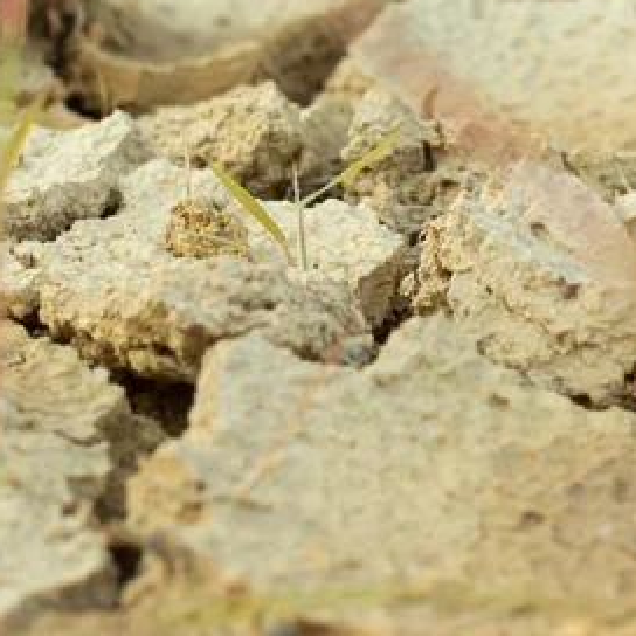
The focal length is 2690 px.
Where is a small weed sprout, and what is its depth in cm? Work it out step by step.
Location: (300, 204)
Edge pixels: (256, 220), (396, 143)
Apparent span = √((396 − 256)² + (220 − 143)²) = 160 px
Physical span ≈ 2.6 cm
Depth = focal length × physical span / apparent span = 2690 × 2.6 / 160 = 43.7 cm
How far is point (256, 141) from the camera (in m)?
0.463
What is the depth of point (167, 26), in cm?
55.9
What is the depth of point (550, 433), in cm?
38.6
